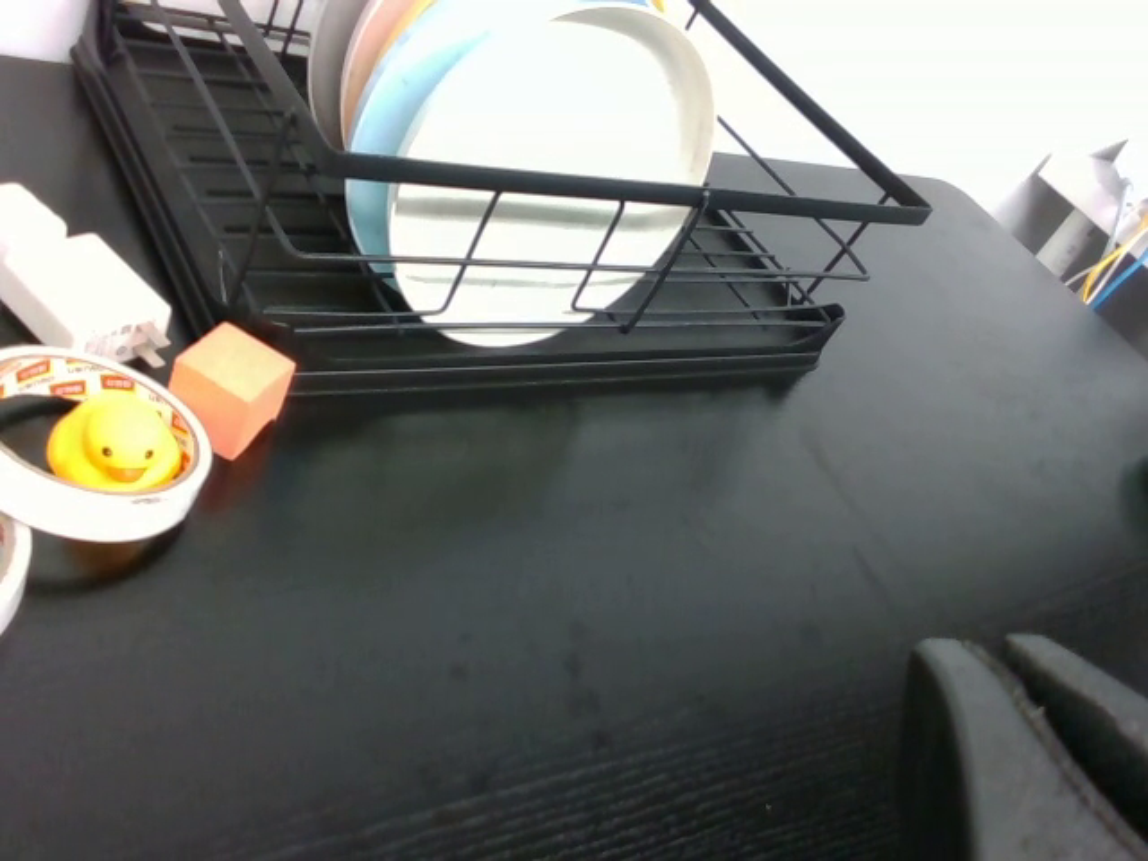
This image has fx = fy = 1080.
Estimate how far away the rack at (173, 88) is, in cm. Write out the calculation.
Real size ≈ 46.7 cm
Edges: (137, 198), (921, 198)
Apparent size = 921 - 137 = 784 px
Distance = focal length × real size / apparent size = 1080 × 46.7 / 784 = 64.3 cm
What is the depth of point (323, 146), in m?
0.437
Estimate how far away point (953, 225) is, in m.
1.104
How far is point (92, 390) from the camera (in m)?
0.465
